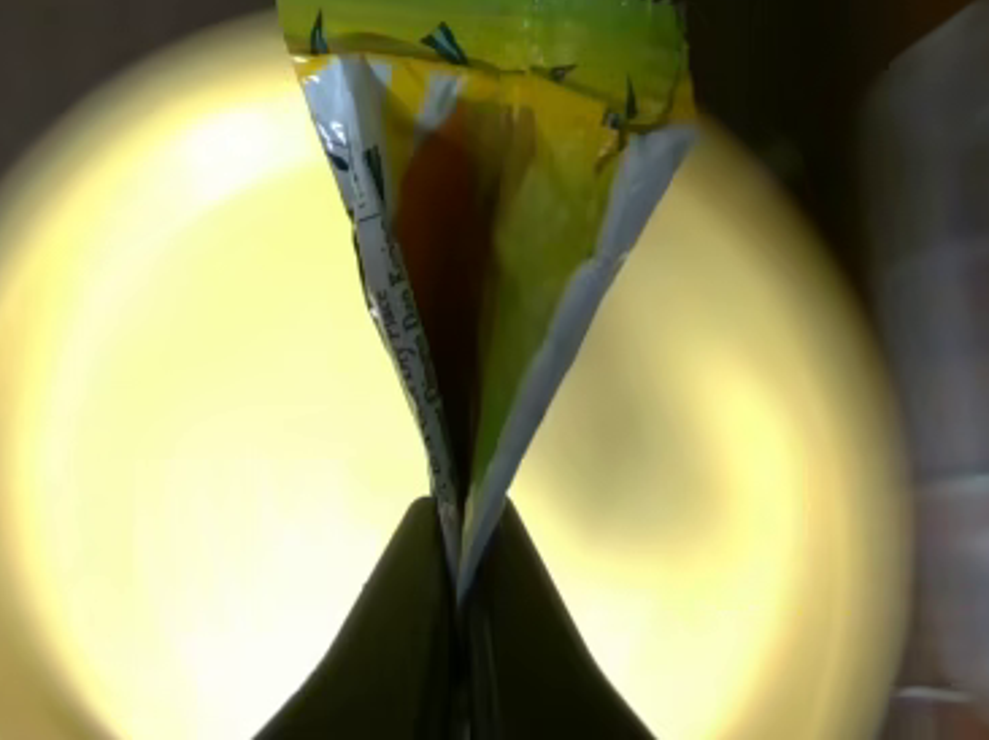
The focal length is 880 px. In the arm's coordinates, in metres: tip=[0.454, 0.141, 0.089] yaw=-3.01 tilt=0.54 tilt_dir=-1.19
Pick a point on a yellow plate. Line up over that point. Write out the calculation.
Yellow plate: pixel (160, 482)
Where the gripper would land: (515, 454)
Error right in the picture ~ -0.082 m
Error up in the picture ~ -0.009 m
Picture right, in the arm's axes = (cos(yaw), sin(yaw)) = (cos(-3.01), sin(-3.01)) = (-0.991, -0.131)
Picture up, in the arm's axes = (-sin(yaw), cos(yaw)) = (0.131, -0.991)
Move = error right * picture right + error up * picture up = -0.082 * (-0.991, -0.131) + (-0.009) * (0.131, -0.991) = (0.080, 0.020) m
Goal = tip + move = (0.454, 0.141) + (0.080, 0.020) = (0.534, 0.161) m
Length of the move = sqrt(0.080**2 + 0.020**2) = 0.082 m
Lined up before moving (within 0.02 m)? 0.082 >= 0.02, so no
